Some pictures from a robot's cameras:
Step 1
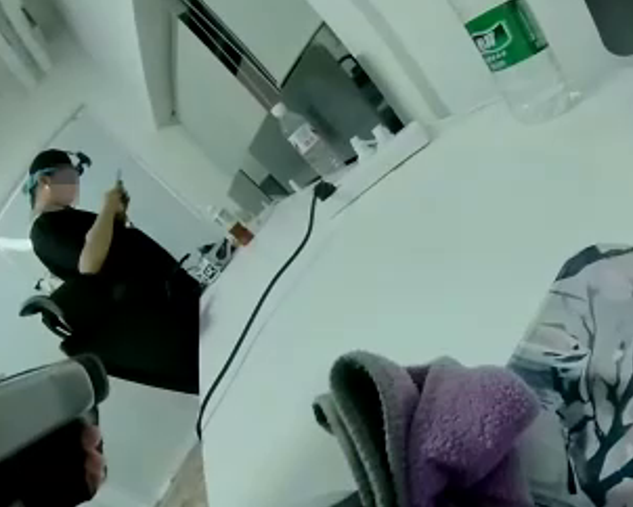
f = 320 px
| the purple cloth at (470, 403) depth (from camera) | 8.1 cm |
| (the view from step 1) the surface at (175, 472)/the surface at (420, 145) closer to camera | The surface at (420, 145) |
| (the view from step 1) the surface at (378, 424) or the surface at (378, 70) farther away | The surface at (378, 70) |
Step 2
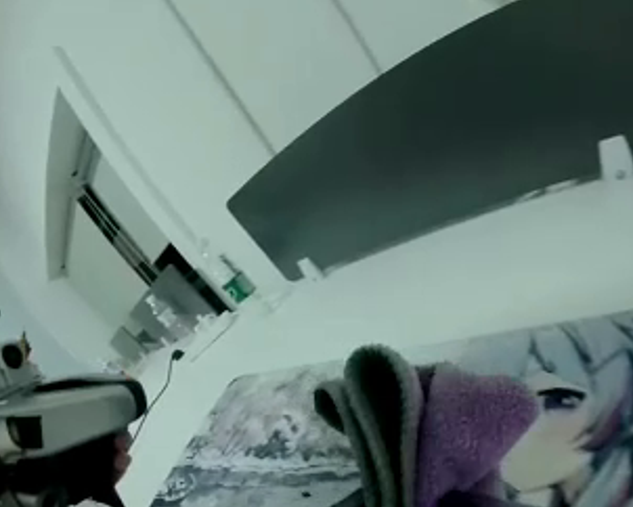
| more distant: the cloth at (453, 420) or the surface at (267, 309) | The surface at (267, 309) |
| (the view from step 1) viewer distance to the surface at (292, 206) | 112.8 cm |
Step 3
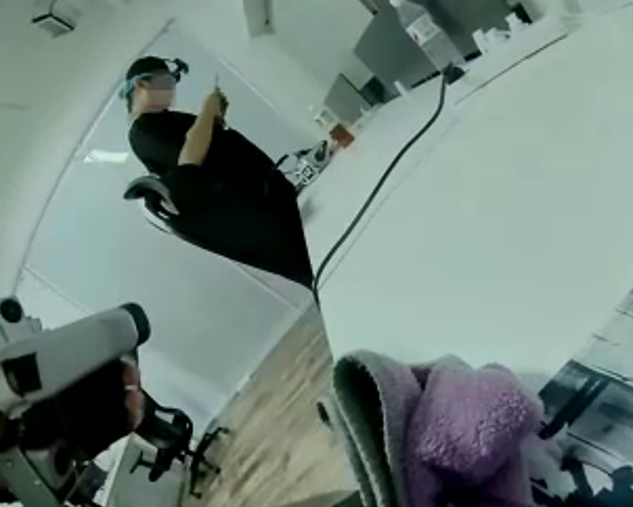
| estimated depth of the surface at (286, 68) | 248.3 cm |
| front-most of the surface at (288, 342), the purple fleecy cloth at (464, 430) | The purple fleecy cloth at (464, 430) |
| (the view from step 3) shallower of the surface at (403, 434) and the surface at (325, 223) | The surface at (403, 434) |
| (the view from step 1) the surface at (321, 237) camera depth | 52.6 cm |
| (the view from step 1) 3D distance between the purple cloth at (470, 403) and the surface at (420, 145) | 47.6 cm |
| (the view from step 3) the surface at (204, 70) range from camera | 246.6 cm |
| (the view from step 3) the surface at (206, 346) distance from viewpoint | 292.5 cm |
